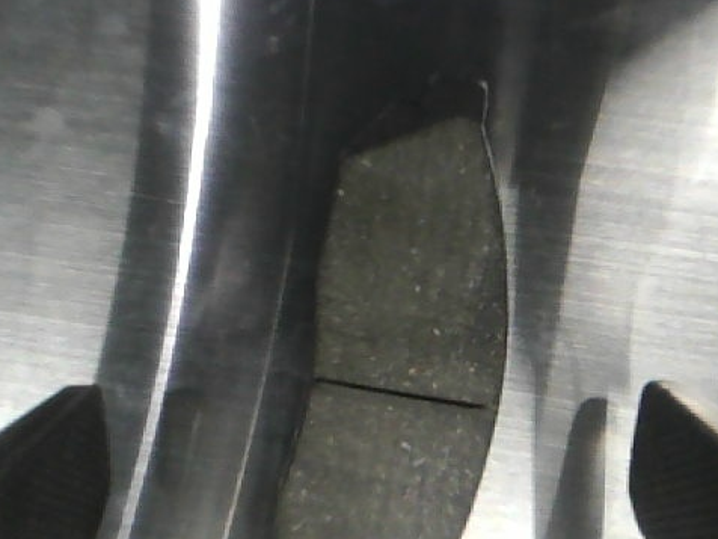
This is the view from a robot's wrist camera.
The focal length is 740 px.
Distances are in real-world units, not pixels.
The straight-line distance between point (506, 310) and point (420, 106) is 4.2 cm.
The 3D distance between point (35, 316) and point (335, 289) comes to 6.5 cm.
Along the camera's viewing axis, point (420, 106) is 13.8 cm out.
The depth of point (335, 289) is 14.1 cm.
